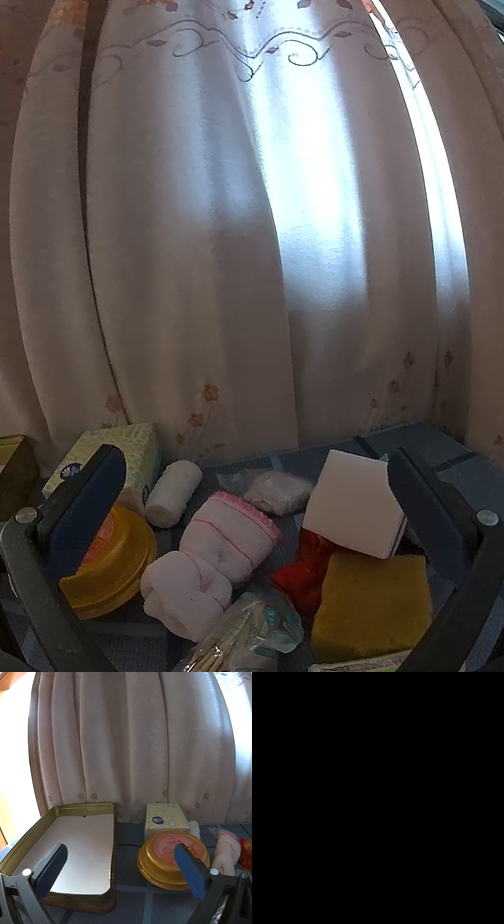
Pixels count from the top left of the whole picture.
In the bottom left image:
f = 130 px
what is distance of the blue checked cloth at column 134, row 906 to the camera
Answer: Approx. 12.7 centimetres.
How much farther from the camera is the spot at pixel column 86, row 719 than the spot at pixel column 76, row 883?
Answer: Approx. 9.5 centimetres.
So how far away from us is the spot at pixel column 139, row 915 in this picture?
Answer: Approx. 11.2 centimetres.
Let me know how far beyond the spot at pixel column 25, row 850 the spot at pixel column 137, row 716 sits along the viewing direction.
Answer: Approx. 6.2 centimetres.
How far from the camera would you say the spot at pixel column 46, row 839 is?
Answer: Approx. 25.9 centimetres.
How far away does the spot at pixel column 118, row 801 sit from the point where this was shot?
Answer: Approx. 35.8 centimetres.
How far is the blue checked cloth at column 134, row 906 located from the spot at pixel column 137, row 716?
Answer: Approx. 35.7 centimetres.
